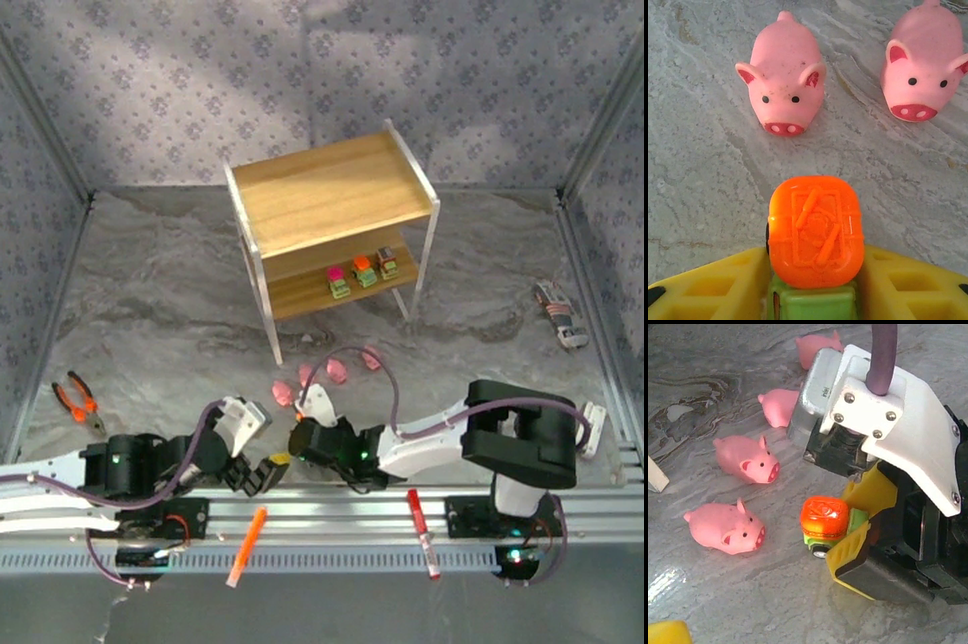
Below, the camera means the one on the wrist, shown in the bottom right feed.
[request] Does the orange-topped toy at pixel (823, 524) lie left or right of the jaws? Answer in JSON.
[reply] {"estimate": "left"}
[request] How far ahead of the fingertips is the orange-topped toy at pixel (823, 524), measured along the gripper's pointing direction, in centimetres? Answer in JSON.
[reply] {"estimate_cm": 11.2}
